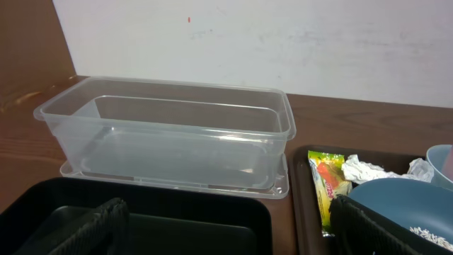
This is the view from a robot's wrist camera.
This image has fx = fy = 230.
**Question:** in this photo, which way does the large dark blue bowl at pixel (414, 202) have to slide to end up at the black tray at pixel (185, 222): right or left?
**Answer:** Left.

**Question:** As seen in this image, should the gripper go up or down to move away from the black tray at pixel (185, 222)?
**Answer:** Up.

